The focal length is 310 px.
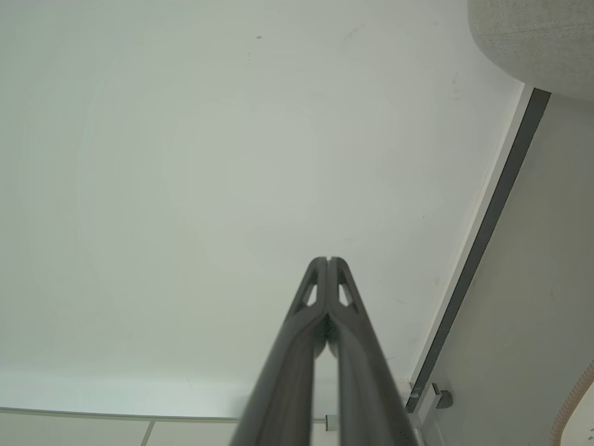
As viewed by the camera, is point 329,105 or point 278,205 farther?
point 278,205

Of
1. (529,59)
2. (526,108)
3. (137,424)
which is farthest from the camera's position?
(137,424)

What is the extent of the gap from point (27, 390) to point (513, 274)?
156.9 centimetres

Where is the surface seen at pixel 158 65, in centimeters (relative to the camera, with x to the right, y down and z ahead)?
(-25.2, -28.6, 59.7)

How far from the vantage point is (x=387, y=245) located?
2.502ft

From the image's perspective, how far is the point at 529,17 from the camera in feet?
0.77

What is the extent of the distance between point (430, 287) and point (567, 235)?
376 mm

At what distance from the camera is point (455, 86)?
1.923 feet

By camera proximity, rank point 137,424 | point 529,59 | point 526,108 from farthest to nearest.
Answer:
point 137,424 → point 526,108 → point 529,59

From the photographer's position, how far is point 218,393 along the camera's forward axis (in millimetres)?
1072

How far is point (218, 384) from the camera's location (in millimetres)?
1048

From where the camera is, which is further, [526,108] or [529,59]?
[526,108]

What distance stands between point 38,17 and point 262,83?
393mm

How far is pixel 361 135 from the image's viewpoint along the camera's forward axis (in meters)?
0.64

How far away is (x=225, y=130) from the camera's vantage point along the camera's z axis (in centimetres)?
64.8

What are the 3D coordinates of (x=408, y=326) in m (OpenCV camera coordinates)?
(0.346, 0.322, 0.894)

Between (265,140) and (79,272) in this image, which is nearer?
(265,140)

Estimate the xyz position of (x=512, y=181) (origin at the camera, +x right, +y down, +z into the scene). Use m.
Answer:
(0.501, -0.100, 0.661)

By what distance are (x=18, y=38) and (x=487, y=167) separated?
0.95 metres

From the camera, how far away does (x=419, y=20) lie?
541 mm

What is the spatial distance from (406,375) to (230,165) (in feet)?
2.99

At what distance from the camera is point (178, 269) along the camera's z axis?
818mm

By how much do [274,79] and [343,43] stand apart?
0.14 metres
